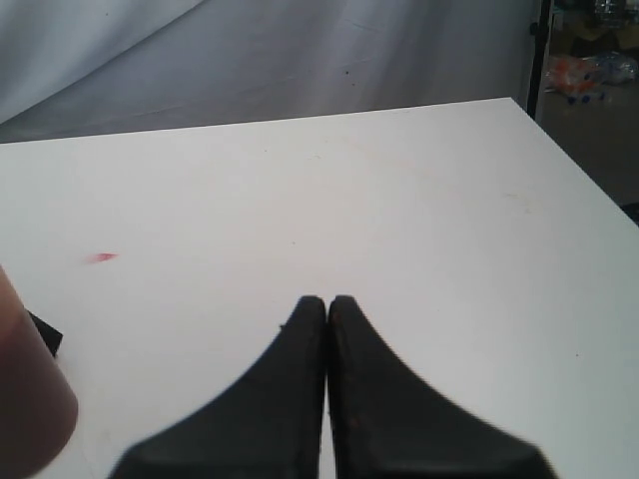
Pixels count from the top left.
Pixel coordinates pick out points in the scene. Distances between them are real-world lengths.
<question>Work out how far the spot at pixel (71, 348) is from the spot at pixel (65, 15). Roughly is fine.</question>
<answer>A straight line from the spot at pixel (71, 348) to the spot at pixel (65, 15) would be 0.93 m long.</answer>
<question>Work out how far the spot at pixel (316, 314) is from the spot at pixel (210, 267). Roughly is fine.</question>
<answer>A straight line from the spot at pixel (316, 314) to the spot at pixel (210, 267) would be 0.34 m long.</answer>
<question>Work out how far the spot at pixel (109, 97) is from the spot at pixel (631, 16). Roughly is fine.</question>
<answer>A straight line from the spot at pixel (109, 97) to the spot at pixel (631, 16) would be 2.72 m long.</answer>
<question>For this photo, is the spot at pixel (71, 348) or the spot at pixel (109, 97) closer to the camera?</question>
<answer>Of the spot at pixel (109, 97) and the spot at pixel (71, 348), the one nearer the lens is the spot at pixel (71, 348).</answer>
<question>How far is the spot at pixel (65, 15) from me, looking through this camera? Roughly is fine.</question>
<answer>From where the picture was taken, the spot at pixel (65, 15) is about 1.05 m away.</answer>
<question>Compute the depth of the spot at pixel (316, 314) in camera coordinates. Roughly is fine.</question>
<answer>From where the picture was taken, the spot at pixel (316, 314) is about 0.11 m away.</answer>
<question>How far away from the viewer does the spot at pixel (631, 16) sit? Roughly is fine.</question>
<answer>The spot at pixel (631, 16) lies at roughly 2.62 m from the camera.</answer>
<question>distance from camera to the spot at pixel (534, 40)? Roughly is fine.</question>
<answer>The camera's distance to the spot at pixel (534, 40) comes out to 1.14 m.</answer>
